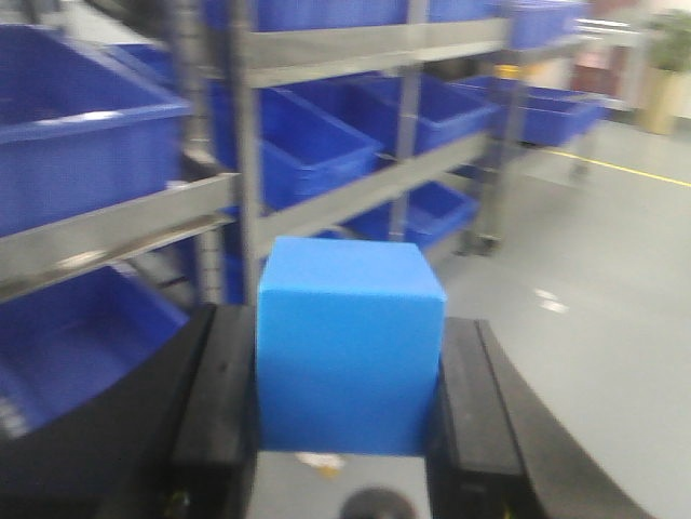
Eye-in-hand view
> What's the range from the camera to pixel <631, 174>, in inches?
Depth: 126.4in.
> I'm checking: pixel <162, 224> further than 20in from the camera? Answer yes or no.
Yes
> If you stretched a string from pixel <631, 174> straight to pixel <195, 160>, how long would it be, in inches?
~118.5in
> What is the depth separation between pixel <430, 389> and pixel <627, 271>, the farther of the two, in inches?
Pixel <627, 271> sits 83.3in further back.
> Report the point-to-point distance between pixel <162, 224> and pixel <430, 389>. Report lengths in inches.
Around 34.9in, point to point.
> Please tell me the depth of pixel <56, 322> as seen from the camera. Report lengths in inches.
Somewhere near 53.1in.
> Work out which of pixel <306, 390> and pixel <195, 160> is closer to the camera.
That's pixel <306, 390>.
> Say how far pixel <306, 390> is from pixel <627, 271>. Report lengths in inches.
About 96.4in, straight-line.
